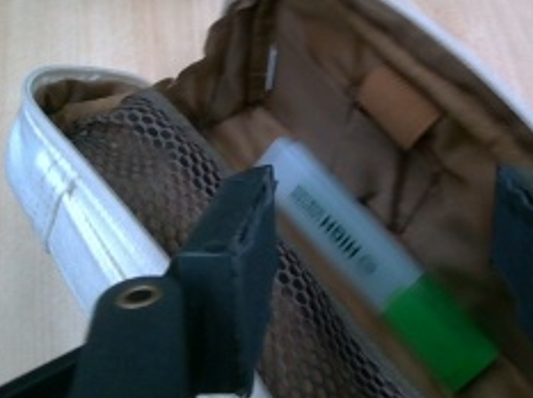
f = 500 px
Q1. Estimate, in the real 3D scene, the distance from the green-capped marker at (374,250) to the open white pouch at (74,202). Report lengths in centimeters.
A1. roughly 10.7 cm

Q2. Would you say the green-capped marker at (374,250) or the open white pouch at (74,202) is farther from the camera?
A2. the green-capped marker

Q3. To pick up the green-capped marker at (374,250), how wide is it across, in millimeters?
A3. roughly 23 mm

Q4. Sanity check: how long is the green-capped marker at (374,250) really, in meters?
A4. roughly 0.123 m

